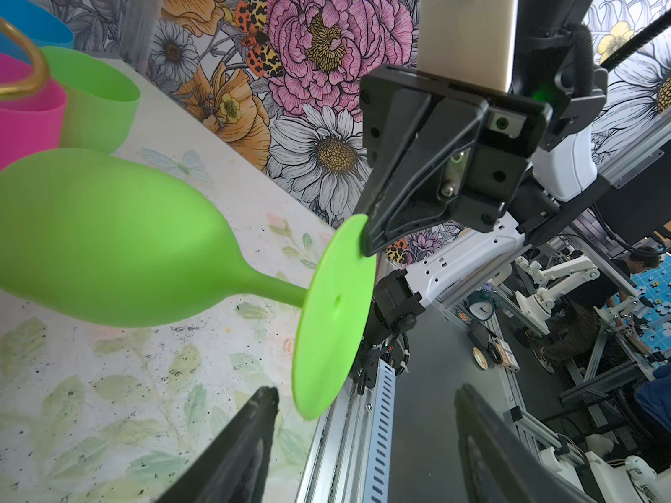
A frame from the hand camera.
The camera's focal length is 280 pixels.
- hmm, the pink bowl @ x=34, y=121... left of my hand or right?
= left
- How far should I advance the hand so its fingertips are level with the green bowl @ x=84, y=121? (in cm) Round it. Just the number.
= 26
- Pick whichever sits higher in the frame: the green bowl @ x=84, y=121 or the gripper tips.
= the green bowl @ x=84, y=121
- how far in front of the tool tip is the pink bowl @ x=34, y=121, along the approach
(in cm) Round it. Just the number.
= 20
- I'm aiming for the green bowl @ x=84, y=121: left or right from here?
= left
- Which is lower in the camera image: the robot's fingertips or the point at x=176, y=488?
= the point at x=176, y=488
